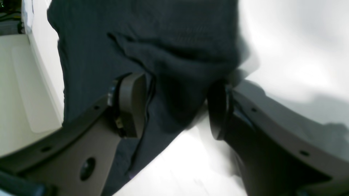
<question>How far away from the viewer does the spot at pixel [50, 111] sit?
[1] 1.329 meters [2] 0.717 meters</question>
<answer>2</answer>
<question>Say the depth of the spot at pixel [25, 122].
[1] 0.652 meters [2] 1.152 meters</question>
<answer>1</answer>
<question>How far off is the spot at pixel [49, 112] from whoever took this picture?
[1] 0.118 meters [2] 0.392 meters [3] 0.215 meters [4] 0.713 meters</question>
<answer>4</answer>
